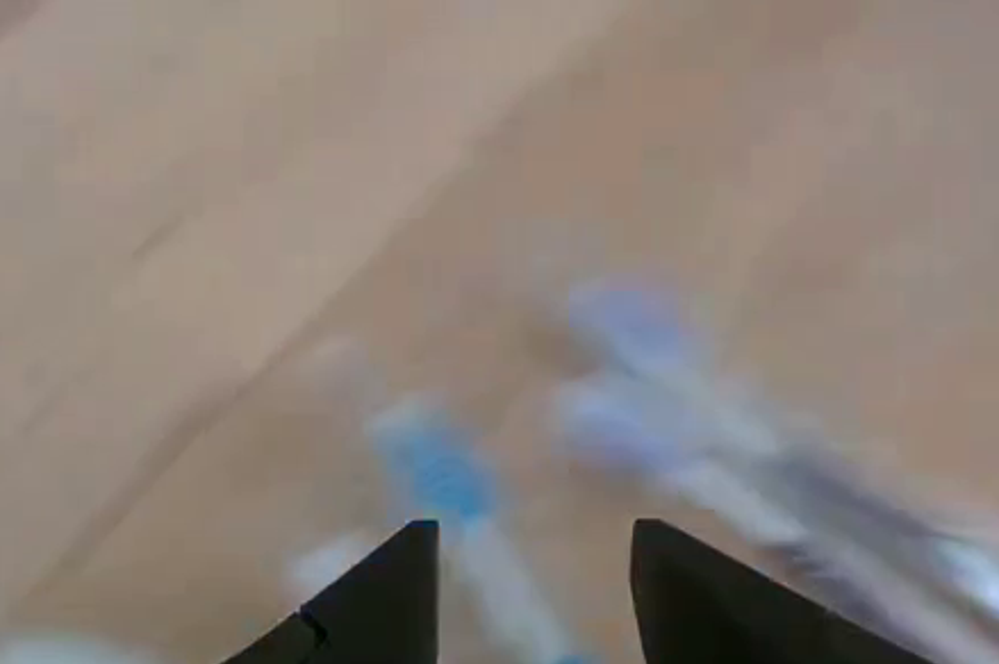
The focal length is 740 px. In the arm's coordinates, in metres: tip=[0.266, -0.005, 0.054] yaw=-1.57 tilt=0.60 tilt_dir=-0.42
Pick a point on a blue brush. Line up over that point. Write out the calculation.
Blue brush: at (494, 578)
Spot straight below the gripper: (436, 550)
Offset right in the image ≈ 0.014 m
Offset up in the image ≈ -0.006 m
Image right, in the arm's axes = (cos(yaw), sin(yaw)) = (cos(-1.57), sin(-1.57)) = (0.001, -1.000)
Image up, in the arm's axes = (-sin(yaw), cos(yaw)) = (1.000, 0.001)
Move = offset right * image right + offset up * image up = 0.014 * (0.001, -1.000) + (-0.006) * (1.000, 0.001) = (-0.006, -0.014) m
Target = tip + move = (0.266, -0.005) + (-0.006, -0.014) = (0.260, -0.019) m
Length of the move = sqrt((-0.006)^2 + (-0.014)^2) = 0.015 m
Lined up already (within 0.02 m)? 0.015 < 0.02, so yes
